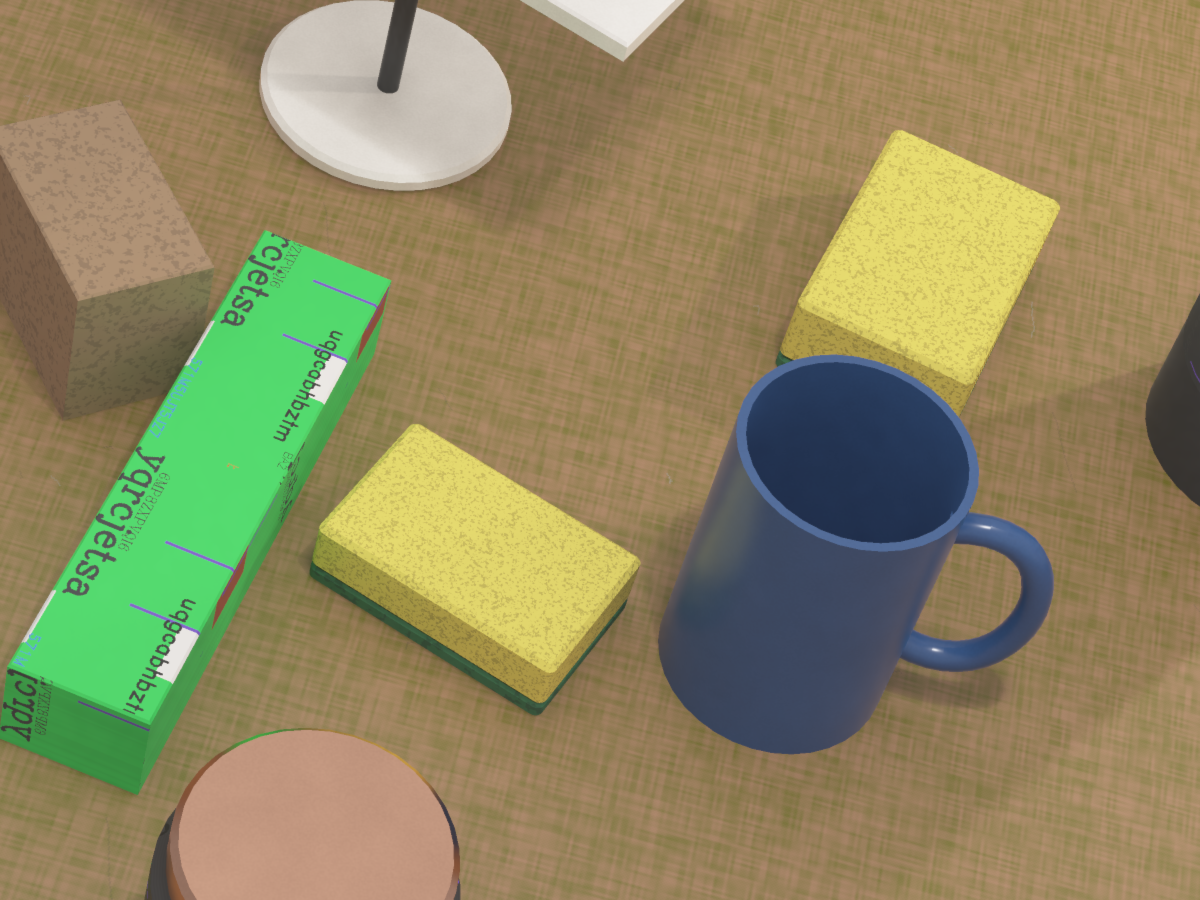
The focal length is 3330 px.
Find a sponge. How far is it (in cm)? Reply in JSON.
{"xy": [923, 268], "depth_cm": 114.5}
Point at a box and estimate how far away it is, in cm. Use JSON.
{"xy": [193, 515], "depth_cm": 100.9}
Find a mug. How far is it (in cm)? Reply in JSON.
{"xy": [816, 601], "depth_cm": 98.6}
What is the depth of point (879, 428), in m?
1.03
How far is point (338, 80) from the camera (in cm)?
118.2
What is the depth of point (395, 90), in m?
1.18
